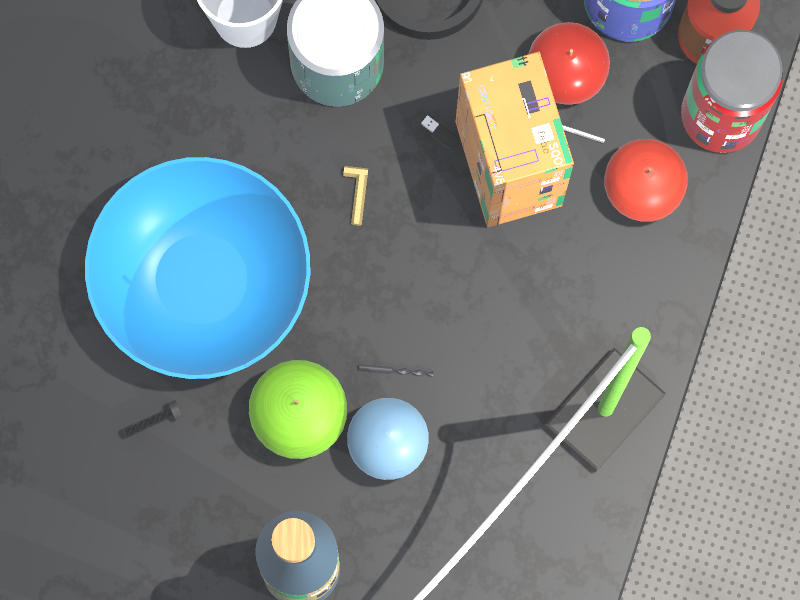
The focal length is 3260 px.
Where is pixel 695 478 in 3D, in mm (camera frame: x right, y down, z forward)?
(316, 191, 3483)

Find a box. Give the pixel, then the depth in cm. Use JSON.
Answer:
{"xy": [513, 139], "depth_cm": 240.6}

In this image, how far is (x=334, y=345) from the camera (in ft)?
8.345

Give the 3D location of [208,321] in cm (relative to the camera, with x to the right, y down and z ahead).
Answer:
(-15.0, 1.7, 254.2)

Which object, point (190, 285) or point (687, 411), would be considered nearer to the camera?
point (190, 285)

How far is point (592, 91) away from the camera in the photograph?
2.539 m

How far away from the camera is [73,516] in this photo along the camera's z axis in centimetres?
252.0

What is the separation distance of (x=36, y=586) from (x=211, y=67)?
432mm

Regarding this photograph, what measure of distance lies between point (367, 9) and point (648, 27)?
0.229 metres

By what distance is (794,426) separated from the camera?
349.3cm

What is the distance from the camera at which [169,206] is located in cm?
254.4

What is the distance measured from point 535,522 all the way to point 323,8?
42.9cm

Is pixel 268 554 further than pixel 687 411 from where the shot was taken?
No

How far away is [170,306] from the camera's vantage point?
8.347 ft

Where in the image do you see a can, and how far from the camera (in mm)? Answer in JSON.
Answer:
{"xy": [336, 49], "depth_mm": 2471}

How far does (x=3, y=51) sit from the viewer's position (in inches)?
101.67

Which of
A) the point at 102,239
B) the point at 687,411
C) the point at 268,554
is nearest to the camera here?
the point at 268,554

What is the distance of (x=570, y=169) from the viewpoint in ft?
7.952

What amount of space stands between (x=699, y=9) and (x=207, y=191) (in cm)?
40.7
